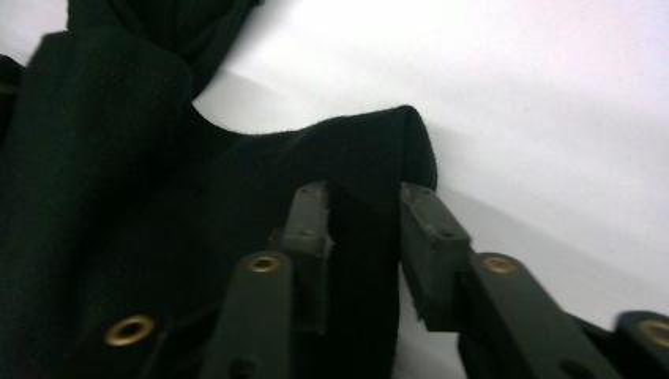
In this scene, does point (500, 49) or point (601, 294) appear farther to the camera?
point (500, 49)

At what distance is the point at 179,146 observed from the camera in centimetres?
14.1

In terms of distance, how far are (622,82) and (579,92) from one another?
0.014 metres

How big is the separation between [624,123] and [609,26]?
40 millimetres

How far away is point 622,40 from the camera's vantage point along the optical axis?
0.127 meters

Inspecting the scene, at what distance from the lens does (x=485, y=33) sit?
0.139m

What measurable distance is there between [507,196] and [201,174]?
0.117 m

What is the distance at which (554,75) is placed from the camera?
0.129 meters

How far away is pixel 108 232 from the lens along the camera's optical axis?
0.125 meters

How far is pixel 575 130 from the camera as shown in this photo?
122 millimetres

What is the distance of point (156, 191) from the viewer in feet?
0.461

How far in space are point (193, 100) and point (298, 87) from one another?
0.051 meters

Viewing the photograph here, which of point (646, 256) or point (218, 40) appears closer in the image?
point (646, 256)

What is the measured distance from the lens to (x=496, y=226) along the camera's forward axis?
0.119 m

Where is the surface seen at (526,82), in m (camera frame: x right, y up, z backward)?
(0.073, 0.040, -0.130)

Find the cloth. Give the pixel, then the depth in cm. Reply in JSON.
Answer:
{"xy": [119, 158], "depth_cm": 11.9}

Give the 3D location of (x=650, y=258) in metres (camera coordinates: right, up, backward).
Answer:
(0.100, -0.022, -0.108)

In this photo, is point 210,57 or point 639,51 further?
point 210,57
